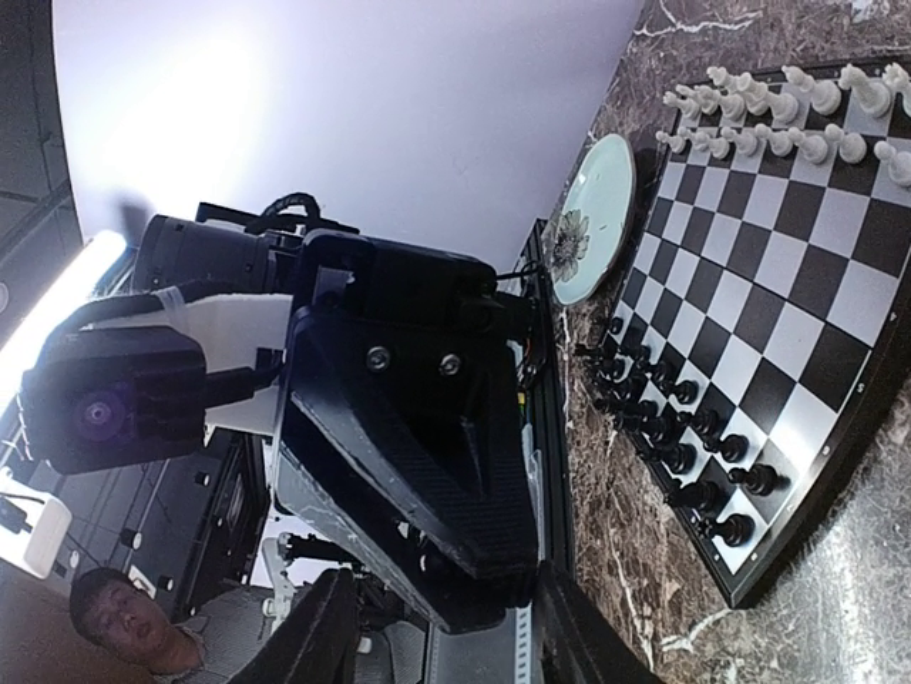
Quick sanity check: is the black chessmen at pixel (735, 530) closer than 0.3 meters to the end effector tips?
1. No 2. Yes
2.
Relative distance to fingertips: is the black pawn at pixel (760, 480) or the white chessmen at pixel (823, 91) closer?
1. the white chessmen 2. the black pawn
2.
How should I move — left/right, up/down — so the gripper aims at the board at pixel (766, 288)?
1. right: 0.177 meters / up: 0.016 meters 2. left: 0.177 meters / up: 0.016 meters
1.
Looking down the gripper's axis, how far ahead of the tips is the board?
1. 0.283 meters 2. 0.512 meters 3. 0.157 meters 4. 0.926 meters
3.
